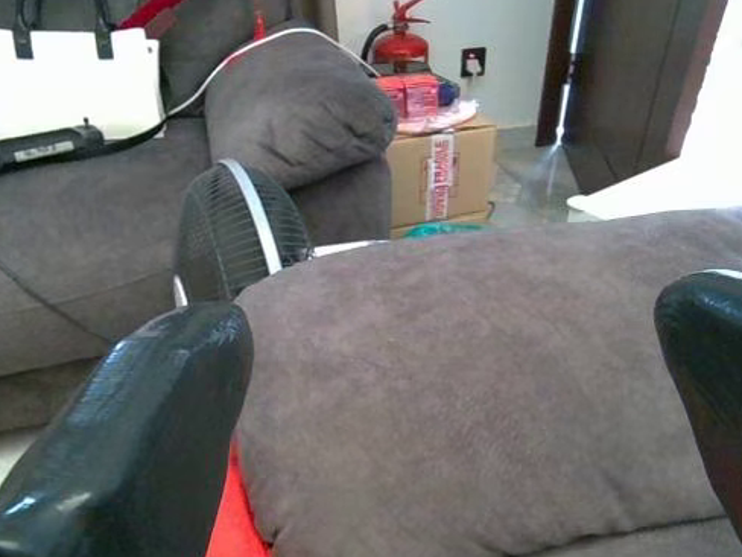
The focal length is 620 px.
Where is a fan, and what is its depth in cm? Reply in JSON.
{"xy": [242, 227], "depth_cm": 65.6}
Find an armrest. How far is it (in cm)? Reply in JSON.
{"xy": [295, 111], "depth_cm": 88.1}
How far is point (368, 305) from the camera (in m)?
0.465
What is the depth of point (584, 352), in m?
0.450
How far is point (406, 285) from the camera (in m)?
0.478
